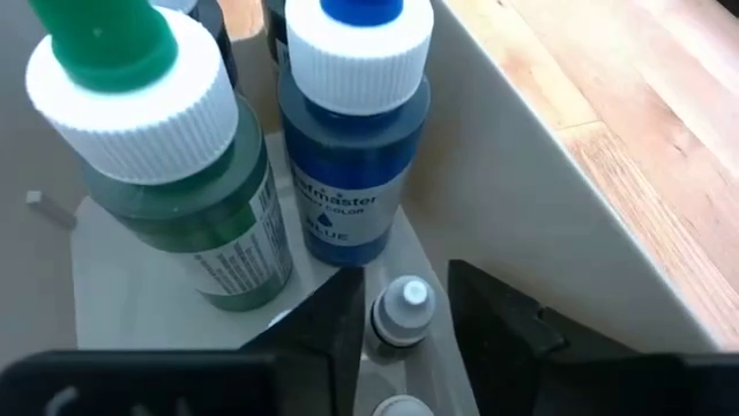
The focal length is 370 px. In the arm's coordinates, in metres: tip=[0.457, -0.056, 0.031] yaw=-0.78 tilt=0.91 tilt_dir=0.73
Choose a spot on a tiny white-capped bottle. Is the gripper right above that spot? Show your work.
Tiny white-capped bottle: at (405, 303)
Where the gripper would land: (407, 273)
Offset right in the image ≈ -0.001 m
Offset up in the image ≈ -0.010 m
Image right, in the arm's axes = (cos(yaw), sin(yaw)) = (cos(-0.78), sin(-0.78)) = (0.711, -0.703)
Image up, in the arm's axes = (-sin(yaw), cos(yaw)) = (0.703, 0.711)
Move = offset right × image right + offset up × image up = -0.001 × (0.711, -0.703) + (-0.010) × (0.703, 0.711) = (-0.008, -0.006) m
New position = tip + move = (0.457, -0.056) + (-0.008, -0.006) = (0.449, -0.062) m
Distance to move = √((-0.008)² + (-0.006)²) = 0.010 m
Lined up (within 0.02 m)? 0.010 < 0.02, so yes
